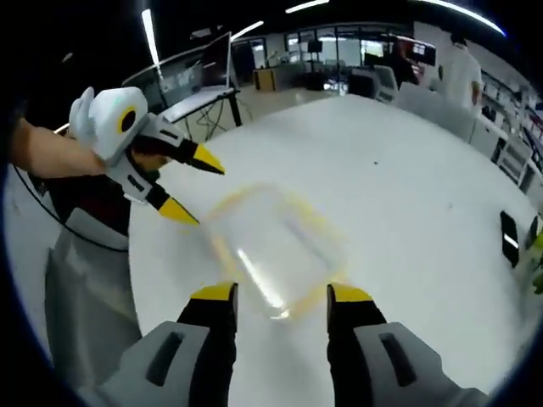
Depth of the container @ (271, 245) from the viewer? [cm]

26.9 cm

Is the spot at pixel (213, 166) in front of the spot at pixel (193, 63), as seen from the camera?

yep

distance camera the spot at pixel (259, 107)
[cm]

332.2 cm

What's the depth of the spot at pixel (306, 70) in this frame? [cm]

374.2 cm

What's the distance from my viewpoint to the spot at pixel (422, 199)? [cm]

28.0 cm

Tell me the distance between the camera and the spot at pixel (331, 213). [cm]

29.5 cm

